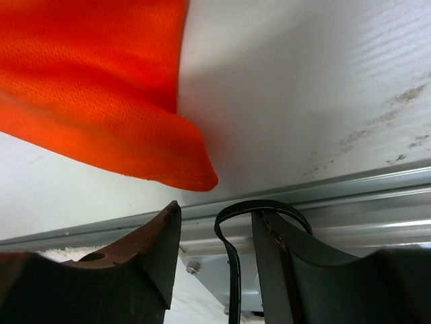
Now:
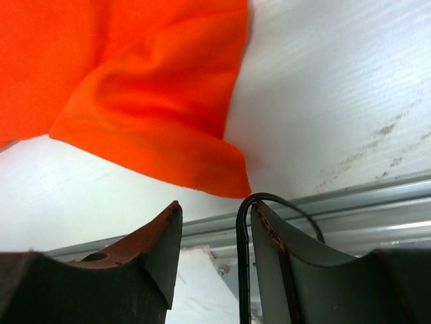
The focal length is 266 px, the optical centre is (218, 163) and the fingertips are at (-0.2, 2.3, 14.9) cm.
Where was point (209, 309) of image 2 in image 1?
[184, 301]
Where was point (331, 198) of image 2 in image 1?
[324, 186]
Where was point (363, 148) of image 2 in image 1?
[374, 122]
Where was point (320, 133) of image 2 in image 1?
[313, 101]
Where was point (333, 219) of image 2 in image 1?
[325, 209]
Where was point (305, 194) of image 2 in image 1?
[289, 183]
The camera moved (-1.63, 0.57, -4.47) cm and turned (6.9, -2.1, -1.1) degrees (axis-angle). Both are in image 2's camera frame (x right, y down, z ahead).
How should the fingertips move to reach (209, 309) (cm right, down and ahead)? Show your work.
Match in image 1: (184, 301)
Lens distortion: small
Without the rotation = (184, 301) rotated by (-6.9, 2.1, 1.1) degrees = (189, 343)
Disparity in y = 343 − 309 = 34 px
Pixels from centre = 343 − 163 = 180 px
Depth = (focal length × move down − pixels from centre × move ahead) / disparity = (266 × 0.57 − 180 × (-4.47)) / 34 = (151.62 − (-804.6)) / 34 = 956.22 / 34 = 28.1 cm
Right of the camera = (x − centre x) × depth / focal length = (209 − 218) × 28.1 / 266 = -1.0 cm
Down from the camera = (y − centre y) × depth / focal length = (309 − 163) × 28.1 / 266 = 15.4 cm
From the fingertips = (right, down, depth) − fingertips = (-1.0, 15.4, 28.1) − (-0.2, 2.3, 14.9) = (-0.8, 13.1, 13.2) cm
Between the fingers? no
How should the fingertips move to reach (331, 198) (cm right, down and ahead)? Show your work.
Match in image 1: (324, 186)
Lens distortion: small
Without the rotation = (324, 186) rotated by (-6.9, 2.1, 1.1) degrees = (337, 222)
Disparity in y = 222 − 198 = 24 px
Pixels from centre = 222 − 163 = 59 px
Depth = (focal length × move down − pixels from centre × move ahead) / disparity = (266 × 0.57 − 59 × (-4.47)) / 24 = (151.62 − (-263.73)) / 24 = 415.35 / 24 = 17.3 cm
Right of the camera = (x − centre x) × depth / focal length = (331 − 218) × 17.3 / 266 = 7.3 cm
Down from the camera = (y − centre y) × depth / focal length = (198 − 163) × 17.3 / 266 = 2.3 cm
From the fingertips = (right, down, depth) − fingertips = (7.3, 2.3, 17.3) − (-0.2, 2.3, 14.9) = (7.5, 0.0, 2.4) cm
Between the fingers? no
